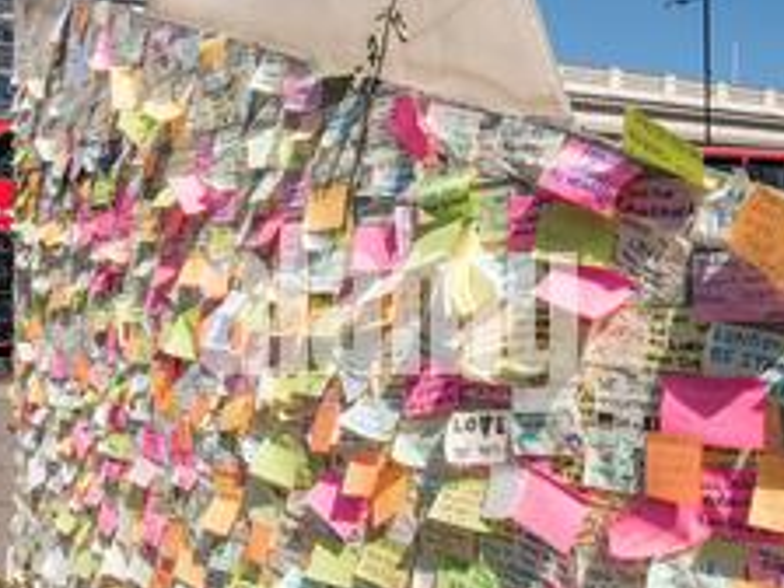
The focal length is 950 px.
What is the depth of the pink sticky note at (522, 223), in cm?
175.0
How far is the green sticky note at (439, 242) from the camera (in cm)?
195.0
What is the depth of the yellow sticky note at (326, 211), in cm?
230.4
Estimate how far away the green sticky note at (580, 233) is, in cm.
164.5
